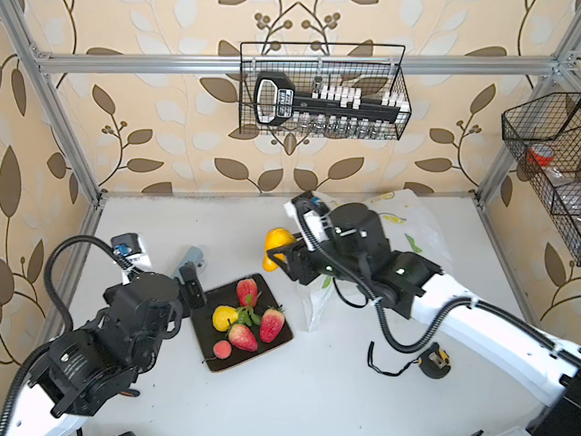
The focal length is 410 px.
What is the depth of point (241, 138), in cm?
110.8
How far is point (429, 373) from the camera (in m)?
0.879
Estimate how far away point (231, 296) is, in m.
0.976
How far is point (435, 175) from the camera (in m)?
1.213
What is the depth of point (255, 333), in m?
0.911
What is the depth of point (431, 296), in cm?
52.4
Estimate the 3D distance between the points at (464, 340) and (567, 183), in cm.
40.6
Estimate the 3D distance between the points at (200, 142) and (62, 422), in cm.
83.0
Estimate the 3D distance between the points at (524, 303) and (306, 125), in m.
0.725
